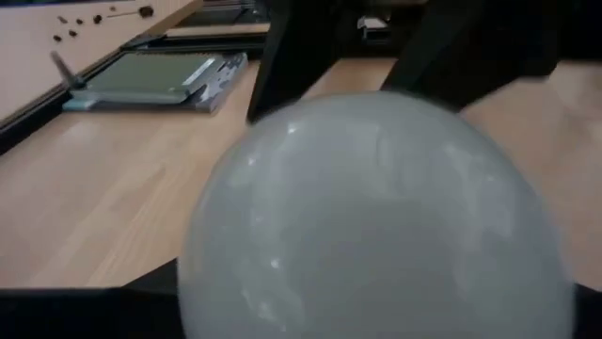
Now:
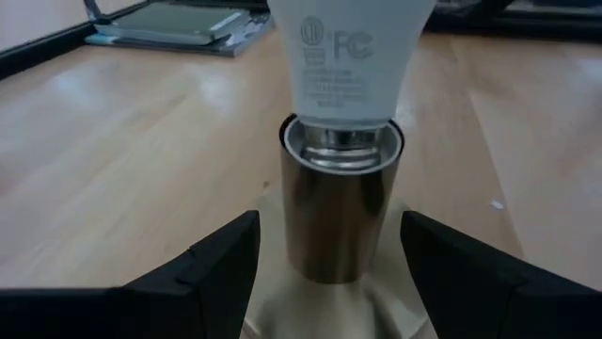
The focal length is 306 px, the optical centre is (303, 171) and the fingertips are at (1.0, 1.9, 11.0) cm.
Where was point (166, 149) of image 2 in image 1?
[152, 237]
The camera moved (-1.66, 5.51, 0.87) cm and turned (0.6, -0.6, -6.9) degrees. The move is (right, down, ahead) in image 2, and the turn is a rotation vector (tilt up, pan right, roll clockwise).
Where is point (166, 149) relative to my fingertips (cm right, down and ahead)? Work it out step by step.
In image 1: (152, 237)
Lens distortion: small
With the camera's turn undone = (152, 237) rotated by (-0.6, 0.6, 6.9) degrees = (149, 222)
Shift in y = 222 − 149 = 73 px
Pixels from centre = 222 − 171 = 51 px
Depth = (focal length × move down − pixels from centre × move ahead) ÷ shift = (306 × 5.51 − 51 × 0.87) ÷ 73 = (1686.06 − 44.37) ÷ 73 = 1641.69 ÷ 73 = 22.5 cm
Right of the camera = (x − centre x) × depth ÷ focal length = (166 − 303) × 22.5 ÷ 306 = -10.1 cm
Down from the camera = (y − centre y) × depth ÷ focal length = (149 − 171) × 22.5 ÷ 306 = -1.6 cm
Offset = (right, down, depth) − fingertips = (-10.1, -1.6, 22.5) − (1.0, 1.9, 11.0) = (-11.1, -3.5, 11.5) cm
Would closing now pinch that exact spot? no
